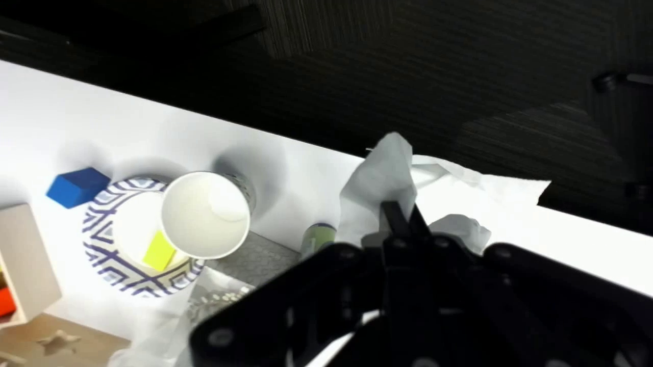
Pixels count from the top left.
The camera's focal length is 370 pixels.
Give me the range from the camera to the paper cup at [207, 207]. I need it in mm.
384mm.
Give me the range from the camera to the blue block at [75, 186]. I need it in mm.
420mm.
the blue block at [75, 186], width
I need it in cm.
3.8cm.
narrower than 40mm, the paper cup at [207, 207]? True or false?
False.
